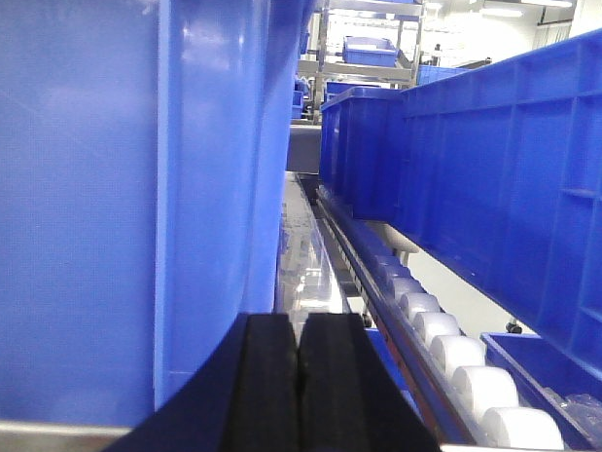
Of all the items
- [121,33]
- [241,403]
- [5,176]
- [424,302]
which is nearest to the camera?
[241,403]

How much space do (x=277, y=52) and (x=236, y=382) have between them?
137mm

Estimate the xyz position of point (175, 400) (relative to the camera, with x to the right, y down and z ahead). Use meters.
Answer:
(-0.019, 0.027, 0.075)

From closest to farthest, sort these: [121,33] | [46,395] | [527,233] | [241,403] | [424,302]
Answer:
[241,403] → [121,33] → [46,395] → [527,233] → [424,302]

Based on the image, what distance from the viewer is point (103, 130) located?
0.153 meters

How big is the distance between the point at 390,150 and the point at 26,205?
1.550ft

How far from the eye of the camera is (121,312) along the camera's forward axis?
183 millimetres

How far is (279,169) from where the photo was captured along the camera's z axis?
0.647 ft

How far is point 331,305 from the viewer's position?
331mm

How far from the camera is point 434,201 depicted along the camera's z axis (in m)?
0.466

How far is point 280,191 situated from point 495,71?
216mm

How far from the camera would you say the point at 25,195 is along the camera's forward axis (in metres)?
0.167

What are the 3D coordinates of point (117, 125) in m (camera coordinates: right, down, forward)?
(-0.059, -0.032, 0.153)

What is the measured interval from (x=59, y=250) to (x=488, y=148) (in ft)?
0.880

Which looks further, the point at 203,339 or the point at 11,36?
the point at 203,339

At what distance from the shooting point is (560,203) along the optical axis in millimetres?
274

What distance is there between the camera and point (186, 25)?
0.137 m

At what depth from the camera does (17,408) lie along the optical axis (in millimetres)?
204

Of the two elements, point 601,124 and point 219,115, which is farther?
point 601,124

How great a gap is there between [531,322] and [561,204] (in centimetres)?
7.0

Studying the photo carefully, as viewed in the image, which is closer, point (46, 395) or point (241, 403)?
point (241, 403)

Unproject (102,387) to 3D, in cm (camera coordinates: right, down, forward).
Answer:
(-8.2, 6.7, 20.1)

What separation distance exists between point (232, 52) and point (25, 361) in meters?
0.151
